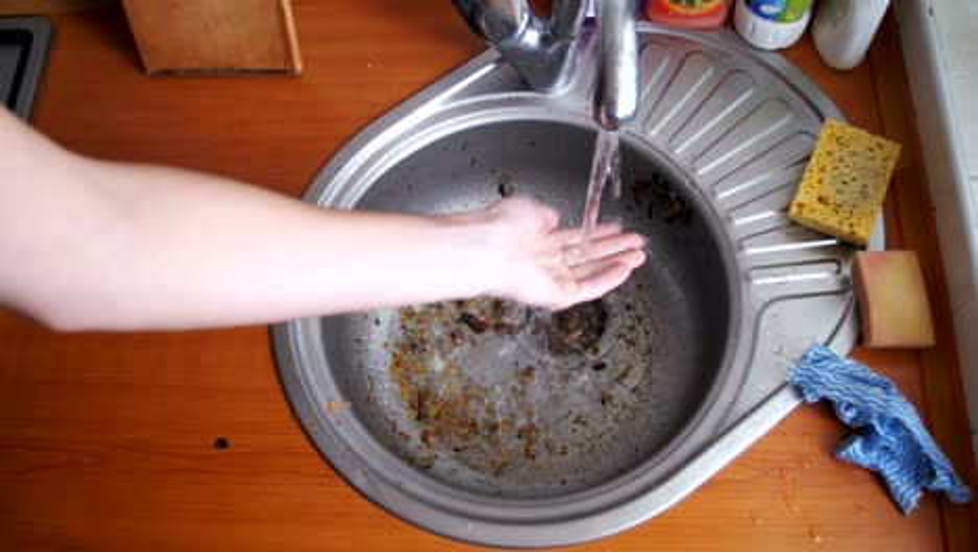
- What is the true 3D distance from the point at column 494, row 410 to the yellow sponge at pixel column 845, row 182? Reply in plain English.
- Estimated: 0.39 meters.
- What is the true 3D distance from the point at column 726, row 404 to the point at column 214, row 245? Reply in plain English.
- Estimated: 0.46 meters.
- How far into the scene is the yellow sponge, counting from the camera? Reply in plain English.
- 1.24 meters or so.
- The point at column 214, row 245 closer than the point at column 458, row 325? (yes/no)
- Yes.
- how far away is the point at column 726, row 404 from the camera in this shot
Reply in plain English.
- Around 1.18 meters.
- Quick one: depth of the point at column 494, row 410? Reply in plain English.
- Estimated at 1.33 meters.
